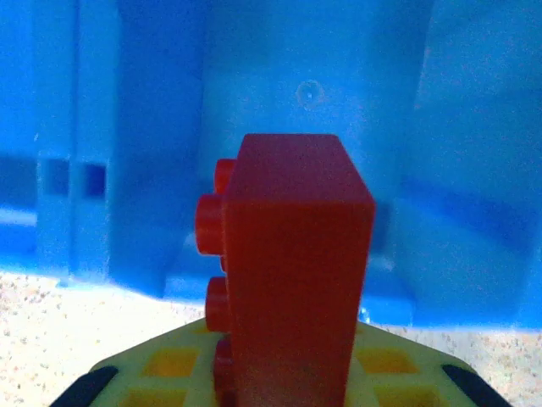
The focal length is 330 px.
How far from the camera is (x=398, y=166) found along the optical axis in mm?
201

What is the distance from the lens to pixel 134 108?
0.107 meters

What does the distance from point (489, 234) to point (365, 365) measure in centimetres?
9.0

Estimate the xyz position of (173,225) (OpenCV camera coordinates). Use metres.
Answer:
(-0.050, 0.009, 0.167)

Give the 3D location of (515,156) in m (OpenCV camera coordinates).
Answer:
(0.090, -0.019, 0.121)

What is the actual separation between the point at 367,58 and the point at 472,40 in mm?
55

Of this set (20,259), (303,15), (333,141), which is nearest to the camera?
(333,141)

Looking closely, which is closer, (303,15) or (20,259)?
(20,259)

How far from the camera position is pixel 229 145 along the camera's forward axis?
202mm

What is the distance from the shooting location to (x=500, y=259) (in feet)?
0.395

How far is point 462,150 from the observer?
14.9 centimetres

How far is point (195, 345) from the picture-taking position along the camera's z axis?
0.071 m

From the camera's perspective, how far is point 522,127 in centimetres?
12.0

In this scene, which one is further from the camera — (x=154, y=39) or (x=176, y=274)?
(x=176, y=274)

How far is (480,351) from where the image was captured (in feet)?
0.771

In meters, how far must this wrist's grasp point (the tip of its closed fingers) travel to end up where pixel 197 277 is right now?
0.081

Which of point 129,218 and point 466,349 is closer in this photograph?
point 129,218

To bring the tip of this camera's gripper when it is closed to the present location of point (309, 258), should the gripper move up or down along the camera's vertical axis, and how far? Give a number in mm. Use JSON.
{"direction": "up", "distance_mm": 27}

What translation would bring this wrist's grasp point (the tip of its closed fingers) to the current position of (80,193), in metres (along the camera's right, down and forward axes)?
(-0.058, -0.039, 0.005)

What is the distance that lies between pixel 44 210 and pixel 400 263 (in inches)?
6.81

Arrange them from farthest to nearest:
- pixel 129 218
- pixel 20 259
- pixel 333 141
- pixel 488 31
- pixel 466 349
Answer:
1. pixel 466 349
2. pixel 20 259
3. pixel 488 31
4. pixel 129 218
5. pixel 333 141

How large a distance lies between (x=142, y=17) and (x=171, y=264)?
11.2cm

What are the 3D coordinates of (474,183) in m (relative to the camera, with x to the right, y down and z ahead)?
(0.086, -0.010, 0.139)

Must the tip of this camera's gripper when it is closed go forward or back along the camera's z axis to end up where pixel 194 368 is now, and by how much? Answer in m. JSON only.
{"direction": "back", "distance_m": 0.031}

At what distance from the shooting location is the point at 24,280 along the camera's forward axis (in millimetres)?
221

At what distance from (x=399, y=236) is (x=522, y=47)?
0.353 ft
